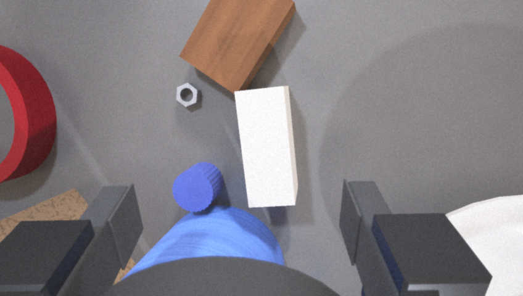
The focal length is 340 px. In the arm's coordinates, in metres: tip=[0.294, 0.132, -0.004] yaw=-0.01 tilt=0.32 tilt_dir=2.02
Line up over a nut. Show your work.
Nut: pixel (182, 97)
Spot straight below the gripper: (259, 171)
Error right in the picture ≈ -0.052 m
Error up in the picture ≈ 0.039 m
Picture right, in the arm's axes = (cos(yaw), sin(yaw)) = (cos(-0.01), sin(-0.01)) = (1.000, -0.010)
Picture up, in the arm's axes = (-sin(yaw), cos(yaw)) = (0.010, 1.000)
Move = error right * picture right + error up * picture up = -0.052 * (1.000, -0.010) + 0.039 * (0.010, 1.000) = (-0.052, 0.040) m
Target = tip + move = (0.294, 0.132) + (-0.052, 0.040) = (0.242, 0.172) m
Distance to move = sqrt((-0.052)^2 + 0.040^2) = 0.066 m
Lined up already (within 0.02 m)? 0.066 >= 0.02, so no
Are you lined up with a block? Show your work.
Block: pixel (267, 146)
Spot straight below the gripper: (259, 171)
Error right in the picture ≈ 0.005 m
Error up in the picture ≈ 0.014 m
Picture right, in the arm's axes = (cos(yaw), sin(yaw)) = (cos(-0.01), sin(-0.01)) = (1.000, -0.010)
Picture up, in the arm's axes = (-sin(yaw), cos(yaw)) = (0.010, 1.000)
Move = error right * picture right + error up * picture up = 0.005 * (1.000, -0.010) + 0.014 * (0.010, 1.000) = (0.005, 0.014) m
Target = tip + move = (0.294, 0.132) + (0.005, 0.014) = (0.299, 0.146) m
Distance to move = sqrt(0.005^2 + 0.014^2) = 0.015 m
Lined up (within 0.02 m)? 0.015 < 0.02, so yes
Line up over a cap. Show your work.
Cap: pixel (197, 187)
Spot straight below the gripper: (259, 171)
Error right in the picture ≈ -0.039 m
Error up in the picture ≈ -0.012 m
Picture right, in the arm's axes = (cos(yaw), sin(yaw)) = (cos(-0.01), sin(-0.01)) = (1.000, -0.010)
Picture up, in the arm's axes = (-sin(yaw), cos(yaw)) = (0.010, 1.000)
Move = error right * picture right + error up * picture up = -0.039 * (1.000, -0.010) + (-0.012) * (0.010, 1.000) = (-0.039, -0.012) m
Target = tip + move = (0.294, 0.132) + (-0.039, -0.012) = (0.255, 0.120) m
Distance to move = sqrt((-0.039)^2 + (-0.012)^2) = 0.041 m
Lined up already (within 0.02 m)? 0.041 >= 0.02, so no
